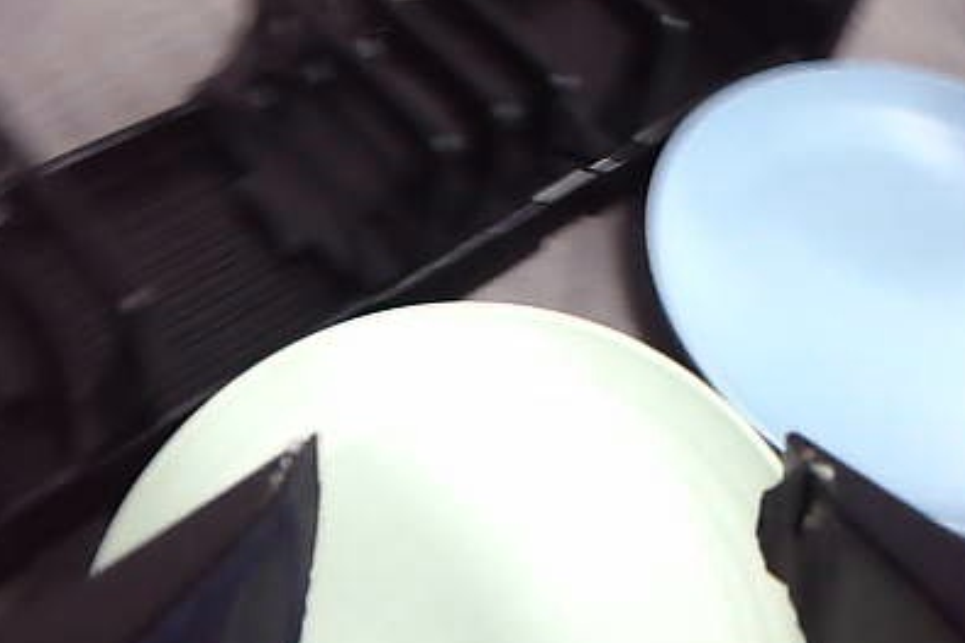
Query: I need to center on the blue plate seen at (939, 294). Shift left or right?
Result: That's right.
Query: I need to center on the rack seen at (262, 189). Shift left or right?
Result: That's left.
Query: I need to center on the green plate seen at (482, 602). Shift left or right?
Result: That's left.
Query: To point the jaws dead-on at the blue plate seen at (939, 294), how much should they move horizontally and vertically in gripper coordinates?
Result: It's 14.5cm to the right and 8.8cm down in the gripper's frame.
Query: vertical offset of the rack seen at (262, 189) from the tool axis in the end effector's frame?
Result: The up/down move of the end effector in its own frame that lines it up with the rack seen at (262, 189) is 4.1cm down.
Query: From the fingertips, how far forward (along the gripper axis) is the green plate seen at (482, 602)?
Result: Close to 14.8cm.
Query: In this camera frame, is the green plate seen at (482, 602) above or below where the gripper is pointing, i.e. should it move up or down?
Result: Down, in the image.
